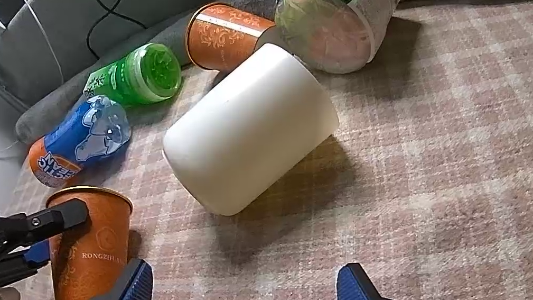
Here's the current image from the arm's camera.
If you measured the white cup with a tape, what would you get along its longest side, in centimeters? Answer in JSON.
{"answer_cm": 9.4}
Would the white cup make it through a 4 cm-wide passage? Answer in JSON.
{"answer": false}
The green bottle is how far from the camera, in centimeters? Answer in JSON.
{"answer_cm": 31.0}
